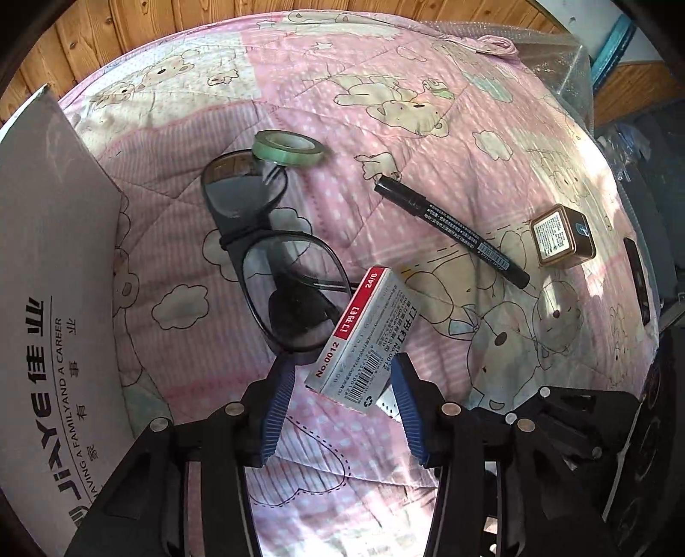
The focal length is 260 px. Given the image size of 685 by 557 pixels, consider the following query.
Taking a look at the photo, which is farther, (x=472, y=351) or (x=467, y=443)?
(x=472, y=351)

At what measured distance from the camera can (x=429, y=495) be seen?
0.13 metres

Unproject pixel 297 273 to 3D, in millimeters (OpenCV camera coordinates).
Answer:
(-26, -10, 148)

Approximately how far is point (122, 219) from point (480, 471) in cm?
23.4

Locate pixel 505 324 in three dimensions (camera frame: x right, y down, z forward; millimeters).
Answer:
(120, 25, 166)

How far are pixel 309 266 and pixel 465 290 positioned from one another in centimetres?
10.5

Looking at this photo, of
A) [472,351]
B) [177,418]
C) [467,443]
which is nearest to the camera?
[467,443]

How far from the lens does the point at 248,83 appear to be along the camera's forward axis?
0.603 ft

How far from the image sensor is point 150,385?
117 millimetres

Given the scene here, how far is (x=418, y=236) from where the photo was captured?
16.9 centimetres

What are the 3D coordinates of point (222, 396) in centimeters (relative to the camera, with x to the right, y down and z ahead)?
(-6.5, 5.8, 12.5)

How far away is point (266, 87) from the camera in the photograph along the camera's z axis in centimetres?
18.5

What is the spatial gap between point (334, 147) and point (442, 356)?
0.16 meters

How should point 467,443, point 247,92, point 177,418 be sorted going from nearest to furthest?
point 467,443
point 177,418
point 247,92

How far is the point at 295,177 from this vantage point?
0.537 ft

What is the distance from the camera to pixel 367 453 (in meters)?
0.13

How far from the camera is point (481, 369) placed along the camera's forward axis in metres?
0.15

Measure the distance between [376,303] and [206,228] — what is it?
0.369 feet

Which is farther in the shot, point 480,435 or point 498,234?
point 498,234

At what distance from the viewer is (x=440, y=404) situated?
3.24 inches

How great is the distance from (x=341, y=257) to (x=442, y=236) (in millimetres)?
75

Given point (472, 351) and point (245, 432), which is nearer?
point (245, 432)

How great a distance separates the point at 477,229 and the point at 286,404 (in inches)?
7.02
